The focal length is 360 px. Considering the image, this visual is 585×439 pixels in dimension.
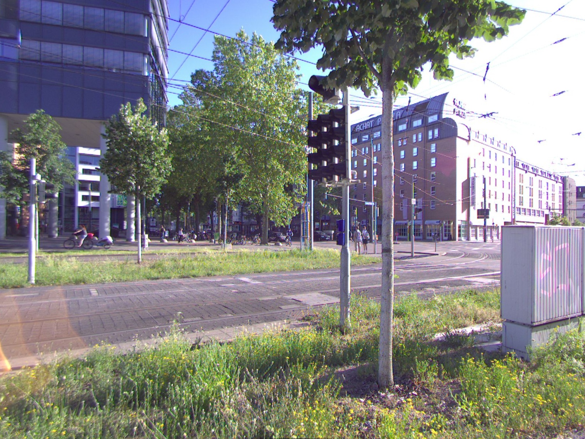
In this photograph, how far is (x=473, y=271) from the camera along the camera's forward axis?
13.8 m

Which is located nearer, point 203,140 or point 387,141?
point 387,141

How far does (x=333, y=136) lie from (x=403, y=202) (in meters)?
70.6

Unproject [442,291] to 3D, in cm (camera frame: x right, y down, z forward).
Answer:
(377, 172, 897)

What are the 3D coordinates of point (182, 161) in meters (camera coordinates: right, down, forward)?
(-12.32, -6.21, 40.68)

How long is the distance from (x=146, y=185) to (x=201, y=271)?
4424 mm

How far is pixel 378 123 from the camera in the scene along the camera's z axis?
3.19m

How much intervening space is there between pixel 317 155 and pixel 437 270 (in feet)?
33.3

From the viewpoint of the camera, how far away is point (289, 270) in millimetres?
13787

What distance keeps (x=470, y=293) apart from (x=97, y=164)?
13325 mm

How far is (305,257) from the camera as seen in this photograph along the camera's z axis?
60.7ft

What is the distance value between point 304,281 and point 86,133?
108 ft

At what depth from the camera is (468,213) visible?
71790 mm

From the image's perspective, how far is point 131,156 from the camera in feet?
47.1

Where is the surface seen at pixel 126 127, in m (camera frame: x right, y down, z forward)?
(-6.37, -3.39, 13.99)

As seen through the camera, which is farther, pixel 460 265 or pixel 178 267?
pixel 460 265

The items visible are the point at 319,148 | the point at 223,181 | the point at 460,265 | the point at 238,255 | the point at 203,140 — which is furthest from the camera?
the point at 203,140

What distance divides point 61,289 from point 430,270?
1207 cm

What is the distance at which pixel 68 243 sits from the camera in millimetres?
25935

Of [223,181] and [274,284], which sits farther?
[223,181]

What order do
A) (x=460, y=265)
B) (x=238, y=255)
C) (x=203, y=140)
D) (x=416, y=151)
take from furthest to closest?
(x=416, y=151) → (x=203, y=140) → (x=238, y=255) → (x=460, y=265)

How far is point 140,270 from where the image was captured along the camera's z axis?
40.0 ft

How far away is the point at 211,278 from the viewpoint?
37.5 feet
